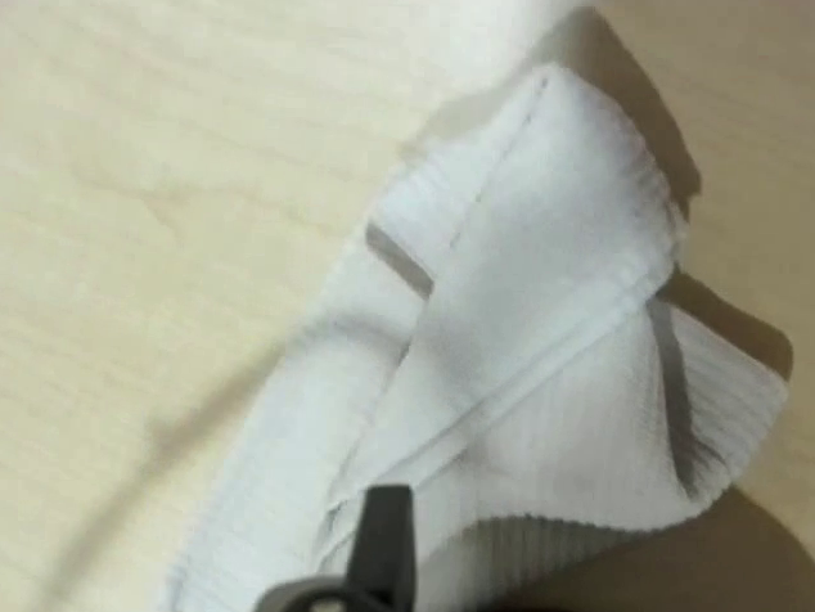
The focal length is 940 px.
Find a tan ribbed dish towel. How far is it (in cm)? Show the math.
Pixel: (494, 378)
Opposite edges: (331, 274), (551, 571)
Apparent size = √((551 - 331)² + (571 - 274)²) = 370 px
Physical size ≈ 15.2 cm
Distance from the camera = focal length × physical size / apparent size = 940 × 15.2 / 370 = 38.6 cm
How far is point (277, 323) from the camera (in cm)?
37.9
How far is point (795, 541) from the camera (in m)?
0.40
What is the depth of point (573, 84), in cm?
34.8
